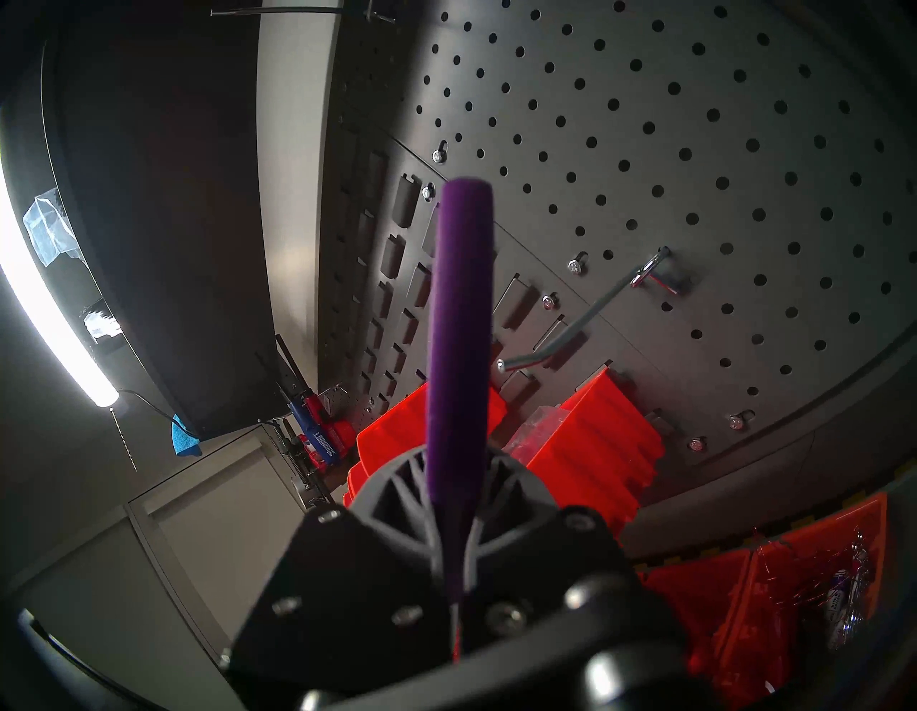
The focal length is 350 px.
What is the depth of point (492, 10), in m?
0.196
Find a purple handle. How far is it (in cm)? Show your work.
Position in the image: (463, 270)
Endpoints: (428, 388), (488, 391)
Apparent size = sqrt((488 - 428)^2 + (391 - 388)^2) = 60 px
Physical size ≈ 1.3 cm
Depth = focal length * physical size / apparent size = 350 * 1.3 / 60 = 7.6 cm
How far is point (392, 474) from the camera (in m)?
0.094
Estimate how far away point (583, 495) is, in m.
0.192
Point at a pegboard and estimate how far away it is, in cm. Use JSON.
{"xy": [628, 129], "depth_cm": 18.2}
